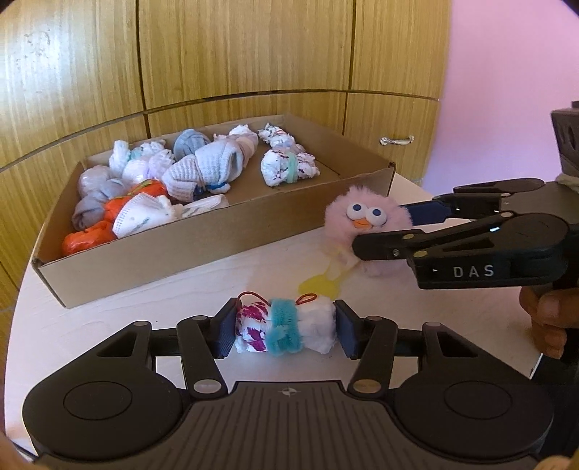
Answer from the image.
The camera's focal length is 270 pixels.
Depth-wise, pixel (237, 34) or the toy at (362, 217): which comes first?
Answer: toy at (362, 217)
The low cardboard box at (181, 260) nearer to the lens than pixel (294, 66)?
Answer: yes
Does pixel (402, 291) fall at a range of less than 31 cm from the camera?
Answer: yes
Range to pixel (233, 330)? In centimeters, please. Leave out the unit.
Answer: 12.3
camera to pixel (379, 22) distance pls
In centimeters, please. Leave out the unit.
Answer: 34.4
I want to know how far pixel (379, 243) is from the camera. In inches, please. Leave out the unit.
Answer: 6.2
